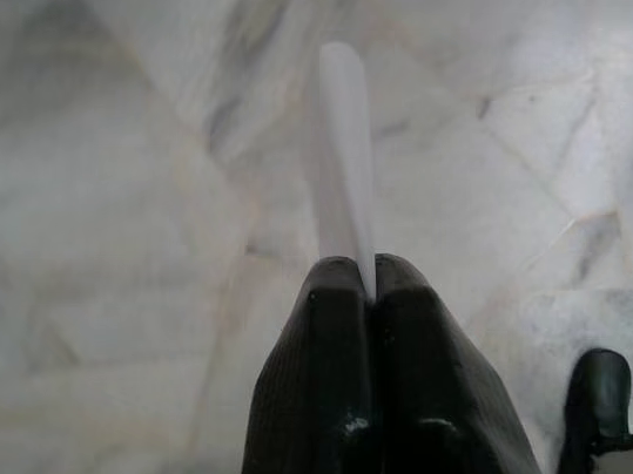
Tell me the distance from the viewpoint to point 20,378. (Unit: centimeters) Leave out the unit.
82.2
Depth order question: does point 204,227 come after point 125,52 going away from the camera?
No.
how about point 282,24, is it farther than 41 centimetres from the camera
Yes.
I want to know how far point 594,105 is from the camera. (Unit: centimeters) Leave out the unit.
63.5
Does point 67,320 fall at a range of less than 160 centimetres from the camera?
Yes.
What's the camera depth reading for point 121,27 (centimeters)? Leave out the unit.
82.1
